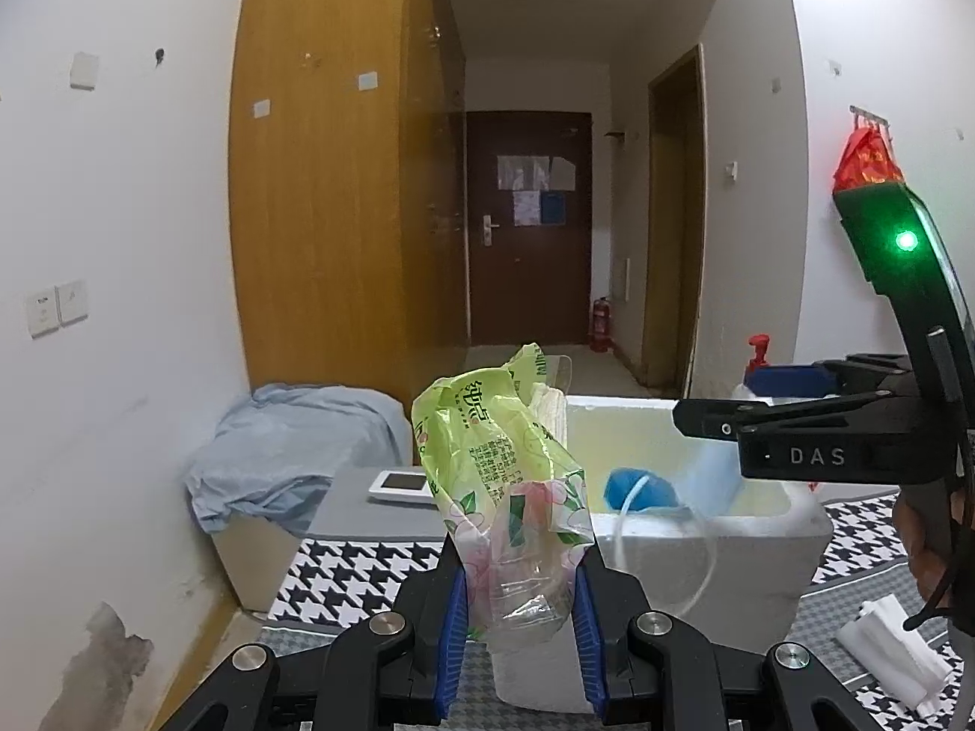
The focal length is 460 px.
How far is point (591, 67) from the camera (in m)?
3.04
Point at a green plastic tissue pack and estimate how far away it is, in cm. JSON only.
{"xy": [508, 491], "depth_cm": 10.7}
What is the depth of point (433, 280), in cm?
195.2
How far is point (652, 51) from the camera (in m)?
2.11
